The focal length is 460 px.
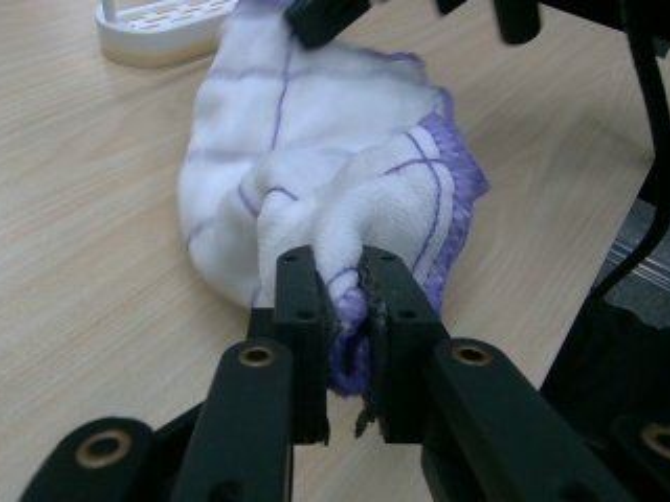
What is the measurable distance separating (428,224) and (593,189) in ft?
0.681

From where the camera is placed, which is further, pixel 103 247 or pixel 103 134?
pixel 103 134

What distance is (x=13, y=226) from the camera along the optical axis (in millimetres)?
199

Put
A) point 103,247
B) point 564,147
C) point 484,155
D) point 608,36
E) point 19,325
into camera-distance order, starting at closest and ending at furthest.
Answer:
point 19,325, point 103,247, point 484,155, point 564,147, point 608,36

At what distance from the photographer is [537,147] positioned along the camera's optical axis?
32.0 cm

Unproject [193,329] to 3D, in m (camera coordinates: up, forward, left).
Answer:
(-0.032, 0.181, 0.058)

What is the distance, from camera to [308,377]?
0.259 feet

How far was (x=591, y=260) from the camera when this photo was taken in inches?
9.90

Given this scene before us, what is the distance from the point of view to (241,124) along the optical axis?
0.694ft

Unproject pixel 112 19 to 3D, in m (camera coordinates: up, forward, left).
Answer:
(0.157, 0.295, 0.151)

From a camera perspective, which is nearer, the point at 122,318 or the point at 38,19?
the point at 122,318

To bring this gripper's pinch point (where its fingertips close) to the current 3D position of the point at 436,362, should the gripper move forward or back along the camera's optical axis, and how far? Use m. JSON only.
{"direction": "back", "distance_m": 0.042}

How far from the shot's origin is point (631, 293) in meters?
1.232

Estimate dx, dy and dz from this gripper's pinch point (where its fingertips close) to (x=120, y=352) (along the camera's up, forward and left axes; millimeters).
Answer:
(-32, 55, 83)

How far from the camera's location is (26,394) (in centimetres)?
15.1

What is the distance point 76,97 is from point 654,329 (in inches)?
17.72

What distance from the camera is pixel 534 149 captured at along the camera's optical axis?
1.043 ft

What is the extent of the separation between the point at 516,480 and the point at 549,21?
0.555 metres

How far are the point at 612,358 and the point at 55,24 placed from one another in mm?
483

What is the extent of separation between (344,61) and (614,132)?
238mm

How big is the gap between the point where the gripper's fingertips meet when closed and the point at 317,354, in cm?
3.7

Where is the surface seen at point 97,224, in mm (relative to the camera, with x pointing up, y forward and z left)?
(13, 208, 114)

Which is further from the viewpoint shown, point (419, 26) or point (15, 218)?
point (419, 26)

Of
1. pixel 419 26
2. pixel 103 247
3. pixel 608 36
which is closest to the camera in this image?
pixel 103 247

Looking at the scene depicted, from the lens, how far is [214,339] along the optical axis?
18.0cm

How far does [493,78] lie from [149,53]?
0.881 feet

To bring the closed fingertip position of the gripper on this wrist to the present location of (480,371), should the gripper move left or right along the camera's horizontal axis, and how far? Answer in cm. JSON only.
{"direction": "right", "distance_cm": 2.1}
